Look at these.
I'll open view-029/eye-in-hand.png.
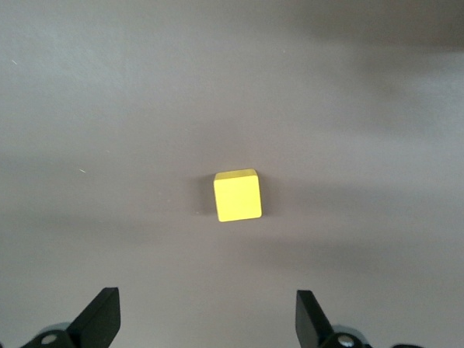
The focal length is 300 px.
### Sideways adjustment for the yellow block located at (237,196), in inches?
Should be 0.8 inches right.

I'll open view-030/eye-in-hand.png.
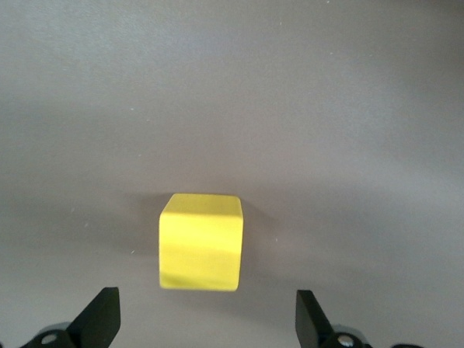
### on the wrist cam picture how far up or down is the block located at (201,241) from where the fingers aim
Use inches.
Estimate: 1.0 inches up.

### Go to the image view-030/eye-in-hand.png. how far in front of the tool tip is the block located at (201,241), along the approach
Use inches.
0.7 inches.

